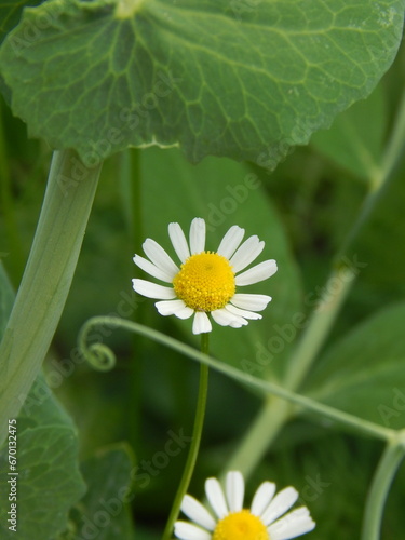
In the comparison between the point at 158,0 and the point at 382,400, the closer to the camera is the point at 158,0.
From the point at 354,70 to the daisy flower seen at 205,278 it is 3.8 cm.
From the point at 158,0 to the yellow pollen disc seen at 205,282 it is 4.2 cm.
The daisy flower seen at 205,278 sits 17.9 cm from the camera.
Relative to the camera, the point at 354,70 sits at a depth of 17.6 cm.
